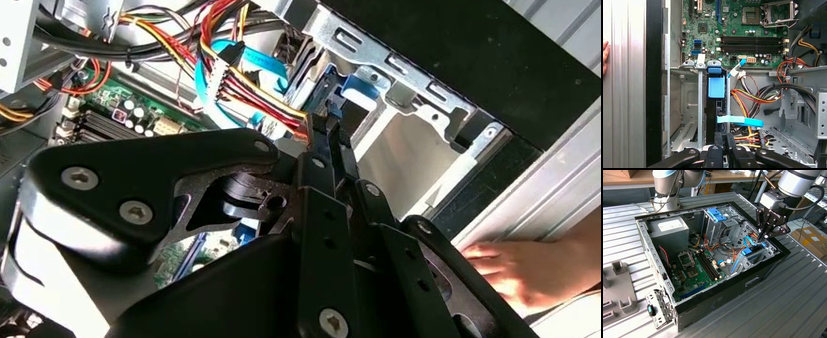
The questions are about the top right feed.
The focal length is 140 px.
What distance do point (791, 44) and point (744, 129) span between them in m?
0.226

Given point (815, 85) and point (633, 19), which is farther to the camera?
point (633, 19)

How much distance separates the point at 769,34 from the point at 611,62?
15.22 inches

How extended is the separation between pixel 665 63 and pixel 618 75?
0.808ft

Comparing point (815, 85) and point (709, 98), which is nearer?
point (709, 98)

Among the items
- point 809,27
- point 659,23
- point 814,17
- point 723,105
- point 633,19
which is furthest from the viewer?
point 633,19

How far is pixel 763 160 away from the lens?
9.5 centimetres

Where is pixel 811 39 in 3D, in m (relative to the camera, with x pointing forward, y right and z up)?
(0.327, 0.230, 0.110)

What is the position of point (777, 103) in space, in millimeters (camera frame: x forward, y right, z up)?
(334, 150, -42)

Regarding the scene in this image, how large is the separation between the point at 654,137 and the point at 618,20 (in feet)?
1.063

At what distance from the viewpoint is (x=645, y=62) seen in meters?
0.163

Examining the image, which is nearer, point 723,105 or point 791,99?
point 723,105

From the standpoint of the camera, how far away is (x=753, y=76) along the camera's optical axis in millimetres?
332

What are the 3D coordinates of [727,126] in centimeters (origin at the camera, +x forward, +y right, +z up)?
(19.2, 1.7, -5.6)

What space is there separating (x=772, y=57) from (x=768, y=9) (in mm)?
110

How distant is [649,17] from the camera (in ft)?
0.530

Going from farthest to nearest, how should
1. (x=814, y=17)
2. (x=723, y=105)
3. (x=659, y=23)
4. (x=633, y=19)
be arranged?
(x=633, y=19) → (x=814, y=17) → (x=723, y=105) → (x=659, y=23)

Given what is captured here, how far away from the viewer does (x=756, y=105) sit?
274 millimetres

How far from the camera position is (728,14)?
31.7 centimetres

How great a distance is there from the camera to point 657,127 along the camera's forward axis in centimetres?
16.5

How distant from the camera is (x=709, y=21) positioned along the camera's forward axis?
318 mm

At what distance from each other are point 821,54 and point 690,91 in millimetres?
325

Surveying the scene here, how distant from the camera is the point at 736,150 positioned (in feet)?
0.350
